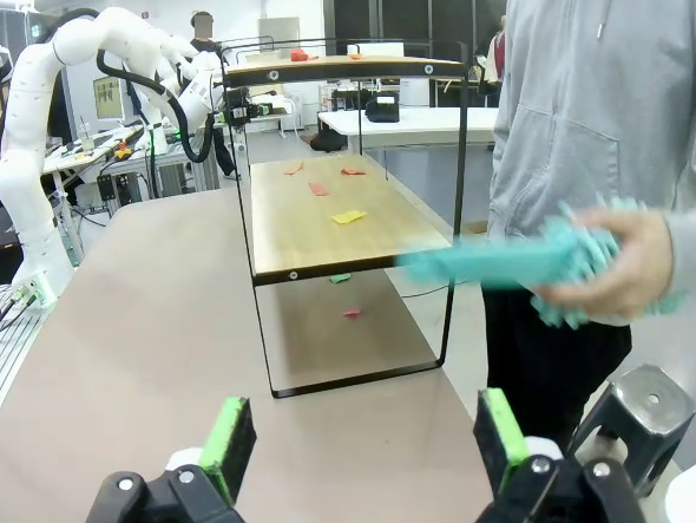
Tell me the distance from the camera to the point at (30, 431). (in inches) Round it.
15 inches

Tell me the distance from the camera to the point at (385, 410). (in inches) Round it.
17 inches

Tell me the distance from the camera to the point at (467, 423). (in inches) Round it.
16 inches

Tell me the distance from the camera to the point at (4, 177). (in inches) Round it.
27 inches

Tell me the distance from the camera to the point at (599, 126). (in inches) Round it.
18 inches

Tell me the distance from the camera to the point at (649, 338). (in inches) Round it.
60 inches

